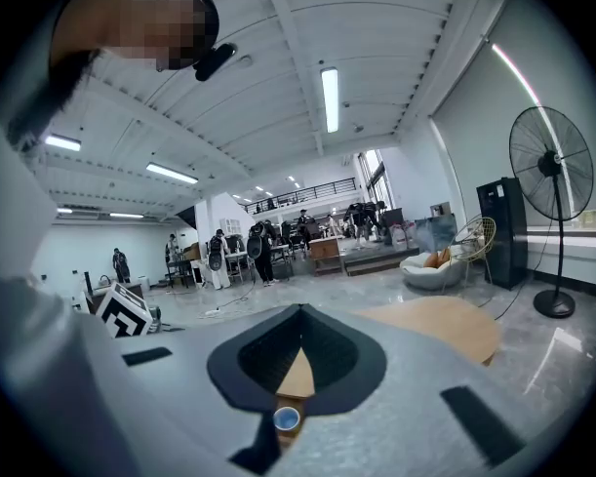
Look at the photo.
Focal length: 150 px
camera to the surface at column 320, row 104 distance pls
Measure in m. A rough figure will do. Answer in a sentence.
That's 1.8 metres.
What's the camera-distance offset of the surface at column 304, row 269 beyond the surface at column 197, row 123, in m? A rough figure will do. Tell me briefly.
By about 1.9 metres.
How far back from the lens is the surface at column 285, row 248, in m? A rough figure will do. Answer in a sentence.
That's 3.3 metres.
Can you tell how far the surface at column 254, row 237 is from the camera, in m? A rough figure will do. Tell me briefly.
Estimated at 2.9 metres.
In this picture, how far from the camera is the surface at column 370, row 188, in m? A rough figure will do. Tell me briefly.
Maybe 5.2 metres.
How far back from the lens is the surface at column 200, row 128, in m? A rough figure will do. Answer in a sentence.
That's 1.8 metres.
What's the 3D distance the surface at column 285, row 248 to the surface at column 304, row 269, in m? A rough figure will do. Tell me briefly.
Best guess: 0.7 metres.
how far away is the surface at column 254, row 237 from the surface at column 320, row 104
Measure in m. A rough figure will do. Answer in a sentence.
That's roughly 2.7 metres.
